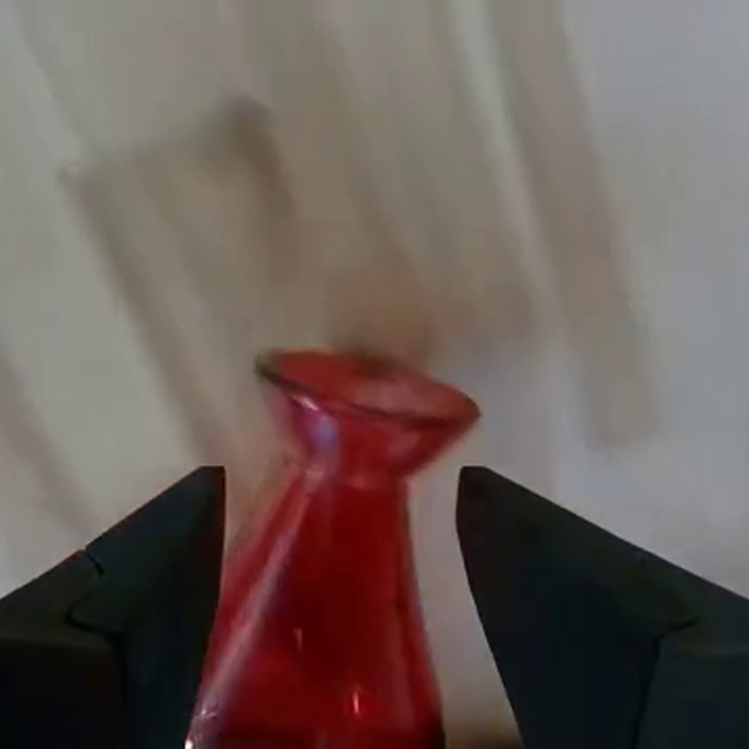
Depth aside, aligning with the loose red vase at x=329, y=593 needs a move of 0 centimetres left and 2 centimetres down.
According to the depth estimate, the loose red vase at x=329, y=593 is 12 centimetres from the camera.
